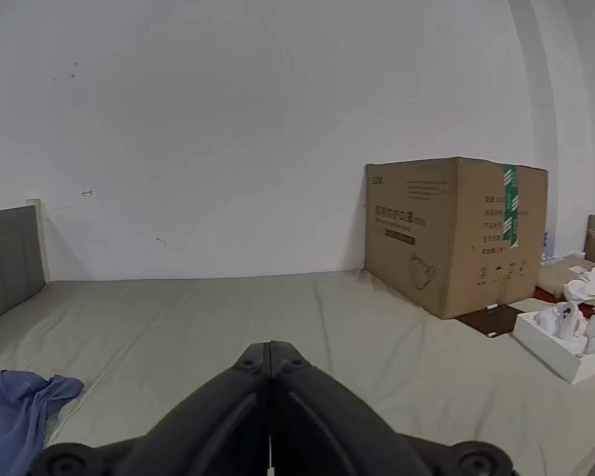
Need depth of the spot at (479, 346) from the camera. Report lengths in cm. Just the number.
66.4
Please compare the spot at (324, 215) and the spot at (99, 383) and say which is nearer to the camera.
spot at (99, 383)
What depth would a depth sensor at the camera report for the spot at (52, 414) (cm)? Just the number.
35.3
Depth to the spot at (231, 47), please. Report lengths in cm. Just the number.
108.8
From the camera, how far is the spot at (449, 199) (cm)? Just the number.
82.6
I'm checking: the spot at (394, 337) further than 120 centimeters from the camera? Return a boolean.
False
